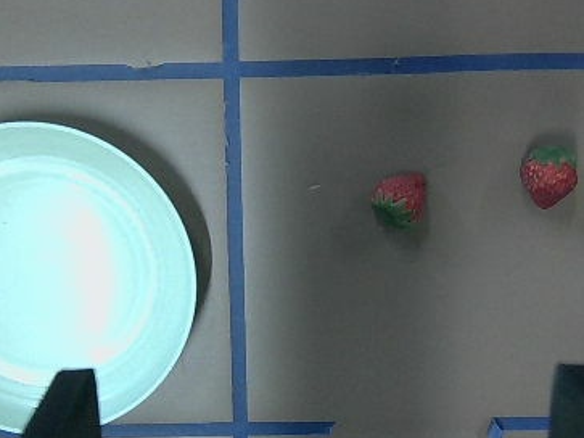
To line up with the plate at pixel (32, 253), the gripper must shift left.
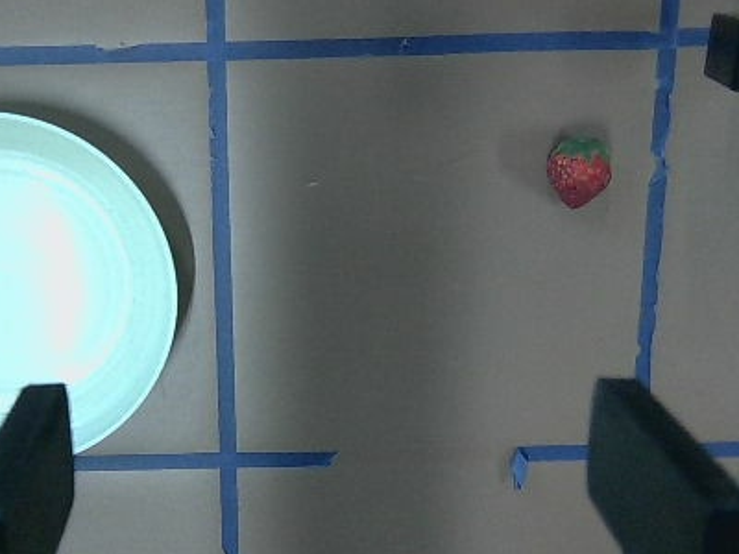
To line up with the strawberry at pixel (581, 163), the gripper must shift right.
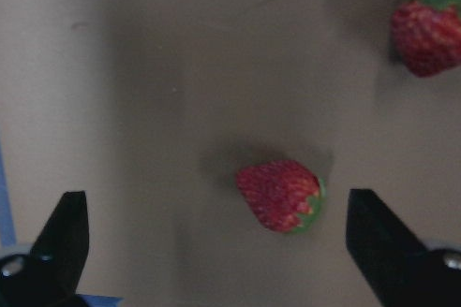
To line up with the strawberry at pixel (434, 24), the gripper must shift right.
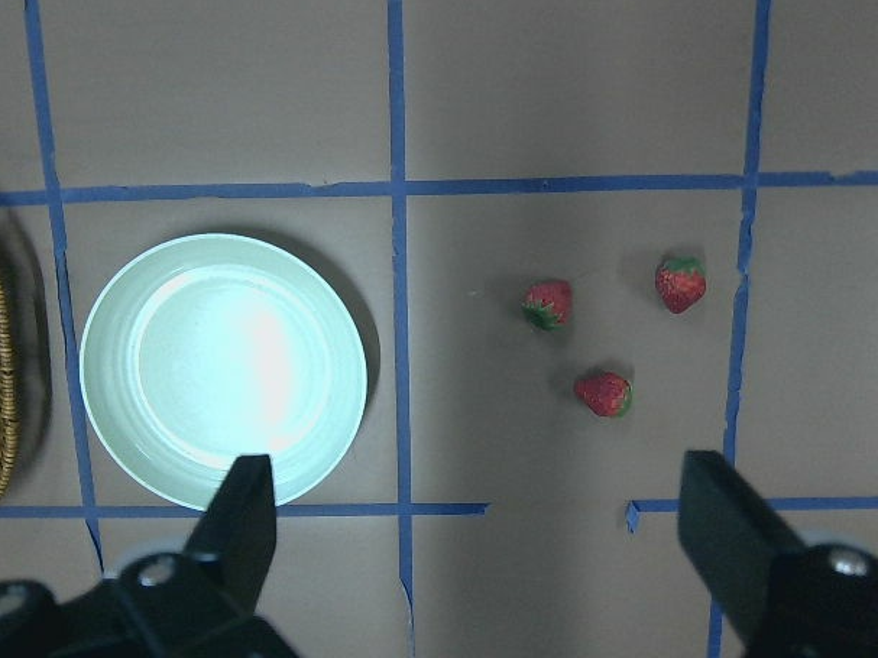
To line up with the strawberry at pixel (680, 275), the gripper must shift right.
